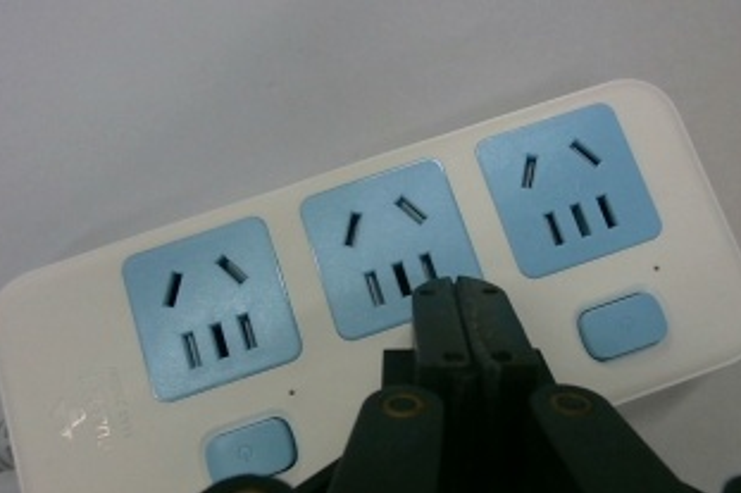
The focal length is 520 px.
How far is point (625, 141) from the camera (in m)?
0.118
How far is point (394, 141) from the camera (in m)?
0.151
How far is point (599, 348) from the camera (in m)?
0.110
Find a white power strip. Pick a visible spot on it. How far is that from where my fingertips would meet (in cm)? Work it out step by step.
Where the fingertips would meet: pixel (459, 315), depth ~ 11.2 cm
White power strip: pixel (384, 322), depth ~ 11.2 cm
Forward = object depth - fingertip depth = 11.2 - 11.2 = 0.0 cm
Right of the fingertips ~ -1.6 cm
Down from the fingertips ~ 0.2 cm
Straight-line distance = sqrt(forward**2 + right**2 + down**2) = sqrt(0.0**2 + (-1.6)**2 + 0.2**2) = 1.6 cm
